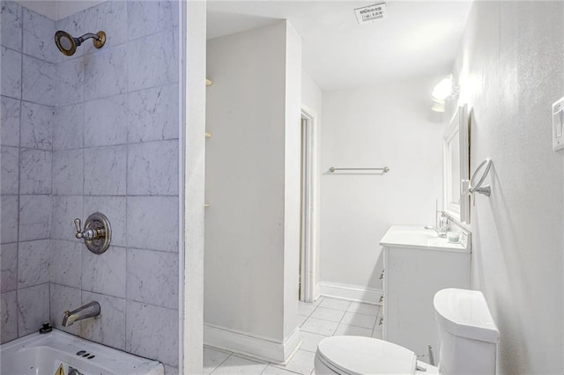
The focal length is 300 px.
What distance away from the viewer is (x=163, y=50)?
3.85 feet

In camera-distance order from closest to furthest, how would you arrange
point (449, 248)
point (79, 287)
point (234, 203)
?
point (79, 287) < point (449, 248) < point (234, 203)

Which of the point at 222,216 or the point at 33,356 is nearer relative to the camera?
the point at 33,356

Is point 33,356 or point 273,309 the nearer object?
point 33,356

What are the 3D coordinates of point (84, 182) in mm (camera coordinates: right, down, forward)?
(-895, -22, 1351)

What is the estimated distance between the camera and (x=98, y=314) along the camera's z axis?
4.20 feet

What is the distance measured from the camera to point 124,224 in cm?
124

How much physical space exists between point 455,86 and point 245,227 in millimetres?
2076

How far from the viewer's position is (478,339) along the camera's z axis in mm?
938

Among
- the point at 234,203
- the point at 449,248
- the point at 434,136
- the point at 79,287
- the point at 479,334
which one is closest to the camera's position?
the point at 479,334

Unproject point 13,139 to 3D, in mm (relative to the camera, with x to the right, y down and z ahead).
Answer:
(-1192, -213, 1325)

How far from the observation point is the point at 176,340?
1.12m

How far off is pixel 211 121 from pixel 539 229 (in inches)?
82.0

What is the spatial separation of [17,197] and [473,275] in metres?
2.38

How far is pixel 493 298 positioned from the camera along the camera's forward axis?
1261 millimetres

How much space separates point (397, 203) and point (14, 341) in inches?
120

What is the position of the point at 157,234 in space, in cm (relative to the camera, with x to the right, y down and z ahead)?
(-49, 18, 117)

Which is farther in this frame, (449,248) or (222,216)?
(222,216)

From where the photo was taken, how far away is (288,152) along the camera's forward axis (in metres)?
2.13

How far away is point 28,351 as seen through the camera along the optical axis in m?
1.27

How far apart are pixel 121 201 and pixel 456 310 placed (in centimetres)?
137

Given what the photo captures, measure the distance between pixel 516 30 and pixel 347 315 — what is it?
8.36 ft

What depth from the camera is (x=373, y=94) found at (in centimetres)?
326
